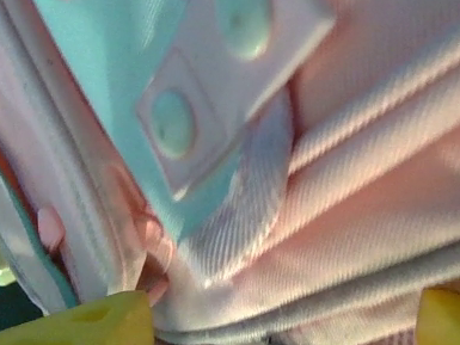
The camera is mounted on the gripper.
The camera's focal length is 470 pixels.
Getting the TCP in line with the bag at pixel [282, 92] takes 1 millimeter left and 42 millimeters up.
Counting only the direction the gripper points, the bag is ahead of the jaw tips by 13 millimeters.
